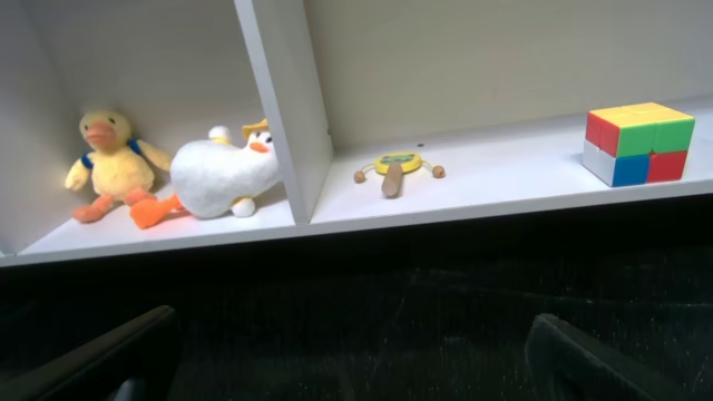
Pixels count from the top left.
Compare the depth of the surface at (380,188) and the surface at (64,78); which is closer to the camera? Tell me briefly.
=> The surface at (380,188) is closer to the camera.
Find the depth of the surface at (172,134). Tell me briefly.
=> Roughly 18.1 inches.
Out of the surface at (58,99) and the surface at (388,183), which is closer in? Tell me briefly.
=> That would be the surface at (388,183).
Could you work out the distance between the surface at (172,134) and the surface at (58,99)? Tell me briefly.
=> It comes to 5.1 inches.
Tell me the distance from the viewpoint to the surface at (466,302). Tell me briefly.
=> Around 12.8 inches.
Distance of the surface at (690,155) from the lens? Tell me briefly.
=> Roughly 12.1 inches.
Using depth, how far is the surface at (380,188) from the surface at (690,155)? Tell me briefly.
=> I'd say 10.4 inches.
